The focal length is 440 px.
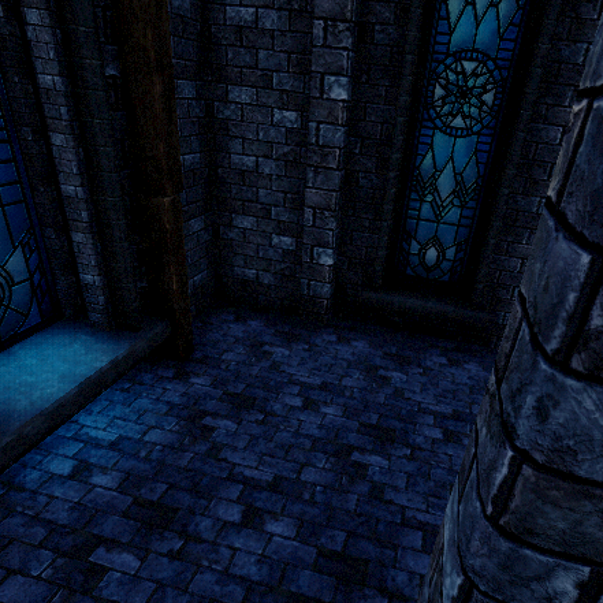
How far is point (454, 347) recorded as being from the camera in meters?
5.84

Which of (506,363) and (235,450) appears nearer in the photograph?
(506,363)

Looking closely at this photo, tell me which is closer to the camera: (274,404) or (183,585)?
(183,585)

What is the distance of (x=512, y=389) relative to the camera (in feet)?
2.80

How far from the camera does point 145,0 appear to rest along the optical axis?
12.8 ft

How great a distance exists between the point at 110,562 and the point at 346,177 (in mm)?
4699

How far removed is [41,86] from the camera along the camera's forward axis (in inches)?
146

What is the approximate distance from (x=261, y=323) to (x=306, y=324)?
0.63m

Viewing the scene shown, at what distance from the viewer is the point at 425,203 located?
5.71m

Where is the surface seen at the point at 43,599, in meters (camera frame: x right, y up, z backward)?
(-1.60, -1.87, -2.76)

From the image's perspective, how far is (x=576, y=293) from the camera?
0.66 metres

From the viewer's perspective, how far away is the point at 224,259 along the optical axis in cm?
650

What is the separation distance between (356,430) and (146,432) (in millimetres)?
1977

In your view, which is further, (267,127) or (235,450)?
(267,127)

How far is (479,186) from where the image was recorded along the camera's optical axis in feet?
17.8

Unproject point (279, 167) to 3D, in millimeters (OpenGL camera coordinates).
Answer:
(-233, 1643, -5729)

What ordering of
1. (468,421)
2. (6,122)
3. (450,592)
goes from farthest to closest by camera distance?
(468,421)
(6,122)
(450,592)

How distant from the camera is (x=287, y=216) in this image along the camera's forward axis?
234 inches

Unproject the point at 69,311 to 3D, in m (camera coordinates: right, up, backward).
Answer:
(-2.22, -0.12, -4.55)

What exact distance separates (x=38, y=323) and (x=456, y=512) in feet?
14.0

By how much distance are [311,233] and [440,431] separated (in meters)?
3.01

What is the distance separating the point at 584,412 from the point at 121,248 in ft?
13.7

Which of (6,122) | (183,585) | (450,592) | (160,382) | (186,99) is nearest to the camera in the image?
(450,592)
